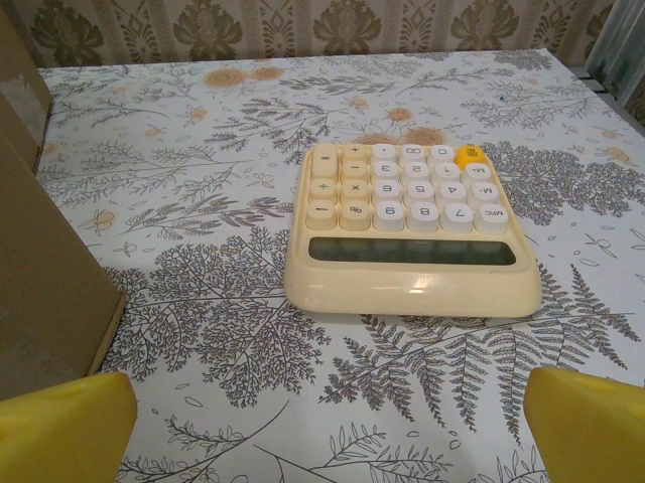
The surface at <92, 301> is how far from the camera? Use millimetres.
The surface at <92, 301> sits about 178 millimetres away.

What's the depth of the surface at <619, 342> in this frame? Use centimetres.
Looks like 19.0 centimetres.

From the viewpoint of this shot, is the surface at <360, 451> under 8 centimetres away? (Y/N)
N.

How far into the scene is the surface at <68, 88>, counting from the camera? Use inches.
Close to 14.6 inches.

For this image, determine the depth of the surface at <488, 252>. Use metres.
About 0.200 metres.

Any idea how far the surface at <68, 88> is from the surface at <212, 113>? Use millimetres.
About 156 millimetres apart.

